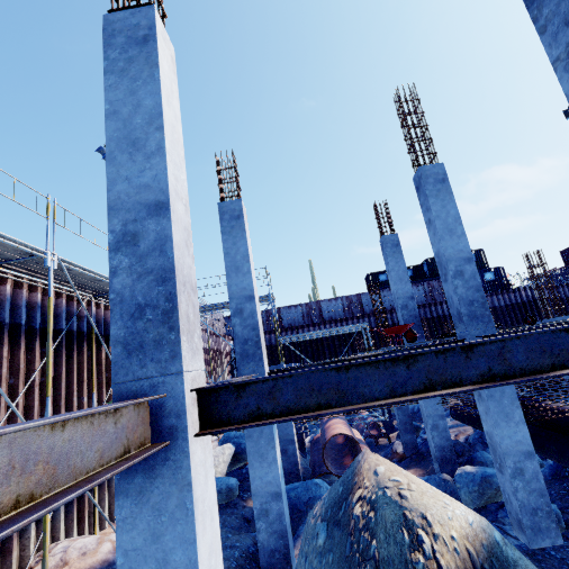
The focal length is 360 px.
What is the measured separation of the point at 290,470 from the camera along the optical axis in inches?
476

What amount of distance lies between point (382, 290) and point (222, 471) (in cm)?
2637

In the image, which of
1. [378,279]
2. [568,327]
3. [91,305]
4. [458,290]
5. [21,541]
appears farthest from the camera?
[378,279]

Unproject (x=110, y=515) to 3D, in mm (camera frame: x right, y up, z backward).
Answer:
(-5377, -7118, -11721)

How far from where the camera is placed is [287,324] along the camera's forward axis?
1386 inches

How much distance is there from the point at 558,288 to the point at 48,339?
42338 mm

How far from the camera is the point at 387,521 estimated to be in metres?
4.00

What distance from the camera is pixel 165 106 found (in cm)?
371

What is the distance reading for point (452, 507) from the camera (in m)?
4.08

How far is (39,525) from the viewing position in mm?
8974

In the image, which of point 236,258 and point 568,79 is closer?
point 568,79

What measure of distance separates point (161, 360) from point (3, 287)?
8.05 meters

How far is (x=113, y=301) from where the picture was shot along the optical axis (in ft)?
10.5

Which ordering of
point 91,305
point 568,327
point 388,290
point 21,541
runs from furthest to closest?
point 388,290, point 91,305, point 21,541, point 568,327

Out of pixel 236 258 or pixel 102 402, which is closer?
pixel 236 258

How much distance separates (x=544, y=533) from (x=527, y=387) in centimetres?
573

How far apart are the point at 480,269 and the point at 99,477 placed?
136ft

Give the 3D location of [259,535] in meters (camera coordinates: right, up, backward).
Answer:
(-0.48, -4.82, -7.27)

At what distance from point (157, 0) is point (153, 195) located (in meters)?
2.86

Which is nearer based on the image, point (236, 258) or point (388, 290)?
point (236, 258)

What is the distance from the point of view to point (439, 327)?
3159 centimetres

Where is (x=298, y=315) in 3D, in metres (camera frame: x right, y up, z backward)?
(1.40, -2.90, -35.33)

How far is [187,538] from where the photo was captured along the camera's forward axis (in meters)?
2.79
